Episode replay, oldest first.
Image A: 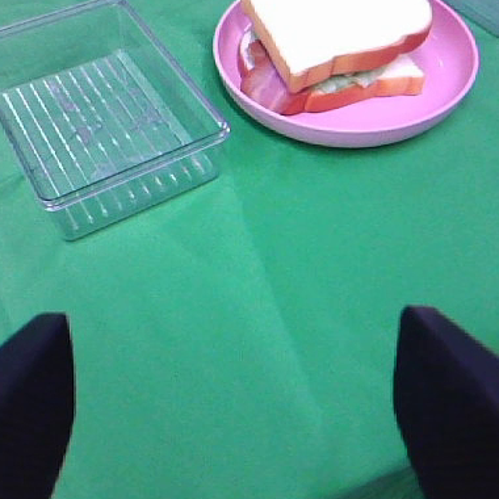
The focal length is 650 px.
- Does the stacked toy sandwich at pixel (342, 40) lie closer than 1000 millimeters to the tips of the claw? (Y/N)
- Y.
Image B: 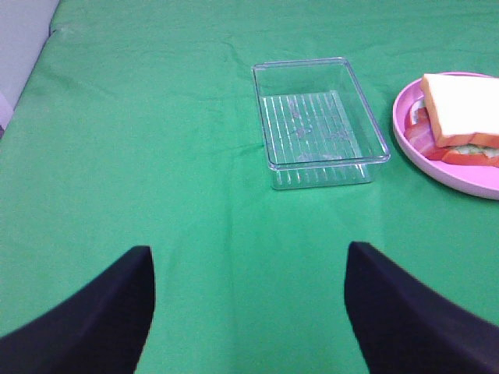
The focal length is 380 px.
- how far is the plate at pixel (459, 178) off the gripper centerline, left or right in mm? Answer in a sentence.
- The left/right gap between the gripper fingers and the plate at pixel (459, 178) measures 233 millimeters right.
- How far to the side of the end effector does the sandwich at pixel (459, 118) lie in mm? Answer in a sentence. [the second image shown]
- The horizontal offset in the image from the tool tip to the sandwich at pixel (459, 118) is 247 millimeters right.
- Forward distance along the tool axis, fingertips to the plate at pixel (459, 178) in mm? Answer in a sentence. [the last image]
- The gripper's remaining advance to be level with the plate at pixel (459, 178) is 285 millimeters.
